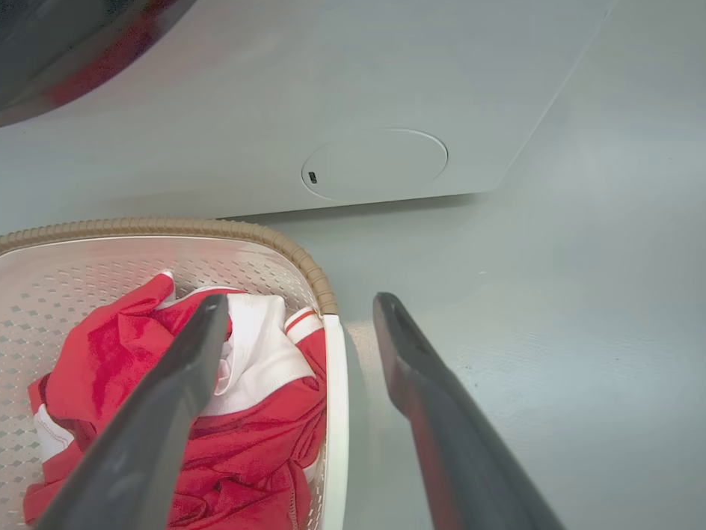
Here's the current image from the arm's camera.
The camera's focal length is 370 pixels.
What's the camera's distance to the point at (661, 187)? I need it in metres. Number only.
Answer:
0.346
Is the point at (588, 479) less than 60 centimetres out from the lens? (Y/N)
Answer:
Y
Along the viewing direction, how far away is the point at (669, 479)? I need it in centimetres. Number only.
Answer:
27.1
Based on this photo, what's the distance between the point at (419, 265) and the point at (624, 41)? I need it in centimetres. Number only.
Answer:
30.4
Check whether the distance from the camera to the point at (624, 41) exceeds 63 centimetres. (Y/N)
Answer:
N
